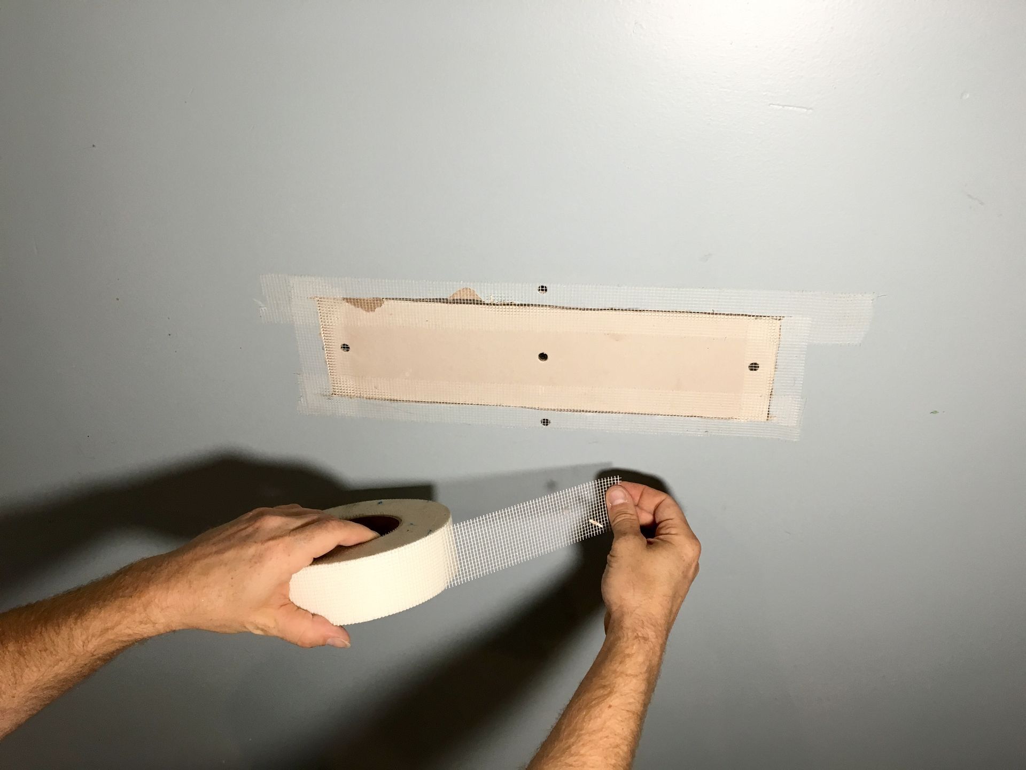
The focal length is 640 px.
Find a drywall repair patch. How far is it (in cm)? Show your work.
Location: (560, 353)
Edges: (261, 312), (856, 341)
Span in pixels = √((856 - 261)² + (341 - 312)²) = 596 px
True span ≈ 68.0 cm
Distance = focal length × true span / span in pixels = 640 × 68.0 / 596 = 73.0 cm
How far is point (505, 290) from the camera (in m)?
0.713
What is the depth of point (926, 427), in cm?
72.1
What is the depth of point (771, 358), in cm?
70.6
